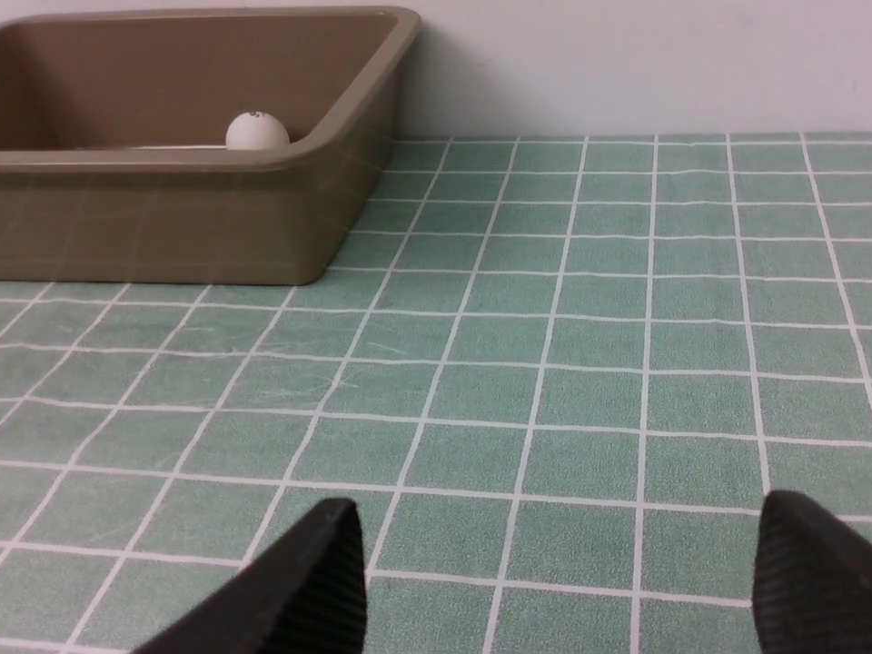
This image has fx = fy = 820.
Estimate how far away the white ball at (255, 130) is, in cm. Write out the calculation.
Actual size ≈ 3.6 cm
Edges: (227, 130), (285, 130)
Size in pixels = 285 - 227 = 58 px
Depth = focal length × actual size / size in pixels = 820 × 3.6 / 58 = 50.9 cm
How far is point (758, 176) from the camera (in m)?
0.520
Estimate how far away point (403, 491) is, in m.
0.330
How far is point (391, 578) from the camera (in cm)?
29.8
